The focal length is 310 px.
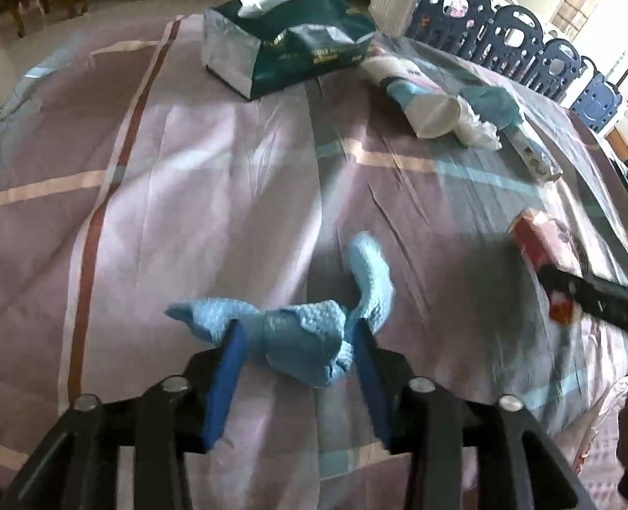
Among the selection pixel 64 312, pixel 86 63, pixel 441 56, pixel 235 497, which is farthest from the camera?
pixel 441 56

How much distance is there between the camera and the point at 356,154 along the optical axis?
0.230m

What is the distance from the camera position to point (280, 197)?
19.8cm

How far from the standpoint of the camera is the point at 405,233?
212mm

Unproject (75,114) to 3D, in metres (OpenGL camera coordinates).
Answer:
(-0.218, 0.130, -0.198)

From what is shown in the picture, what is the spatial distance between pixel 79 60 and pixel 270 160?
29.5 cm

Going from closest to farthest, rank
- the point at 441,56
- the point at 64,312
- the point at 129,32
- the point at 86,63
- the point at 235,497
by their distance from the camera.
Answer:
the point at 235,497 → the point at 64,312 → the point at 86,63 → the point at 129,32 → the point at 441,56

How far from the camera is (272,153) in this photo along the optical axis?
0.714ft

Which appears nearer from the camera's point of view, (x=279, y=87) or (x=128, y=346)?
(x=128, y=346)

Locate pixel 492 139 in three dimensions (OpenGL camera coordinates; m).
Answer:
(0.181, 0.115, -0.256)

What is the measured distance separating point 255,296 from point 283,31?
0.674 feet

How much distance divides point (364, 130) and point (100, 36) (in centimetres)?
37.2

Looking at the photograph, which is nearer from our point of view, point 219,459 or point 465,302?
point 219,459

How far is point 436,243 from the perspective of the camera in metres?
0.214

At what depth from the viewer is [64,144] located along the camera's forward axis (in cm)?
18.4

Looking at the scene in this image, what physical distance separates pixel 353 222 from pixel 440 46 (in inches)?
60.27

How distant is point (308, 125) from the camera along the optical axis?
0.239m

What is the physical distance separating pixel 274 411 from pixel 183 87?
0.269 m

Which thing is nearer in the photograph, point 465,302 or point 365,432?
point 365,432

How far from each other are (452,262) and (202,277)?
17.1 centimetres

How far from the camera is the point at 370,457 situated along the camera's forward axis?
13.9cm

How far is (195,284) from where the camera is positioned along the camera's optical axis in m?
0.165

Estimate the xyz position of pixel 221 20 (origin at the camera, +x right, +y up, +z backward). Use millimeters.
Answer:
(-76, 200, -198)
